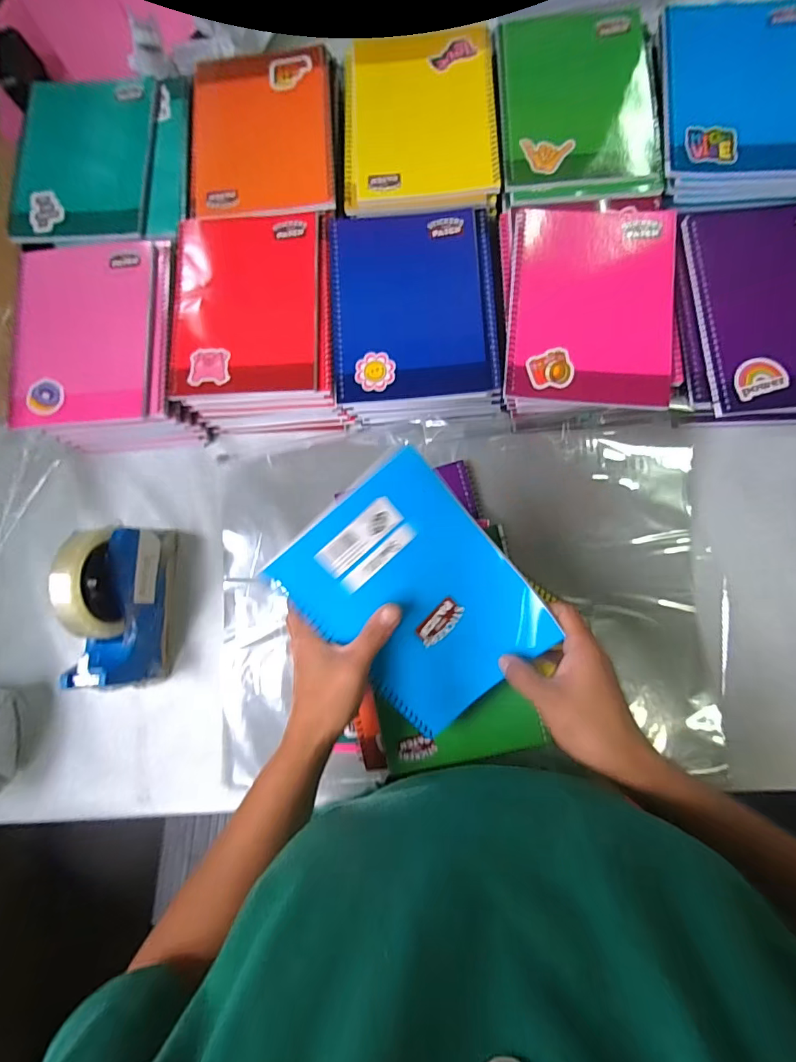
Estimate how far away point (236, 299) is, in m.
0.454
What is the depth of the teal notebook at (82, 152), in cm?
49.7
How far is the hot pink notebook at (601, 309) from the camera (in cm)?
42.7
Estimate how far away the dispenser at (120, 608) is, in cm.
44.1
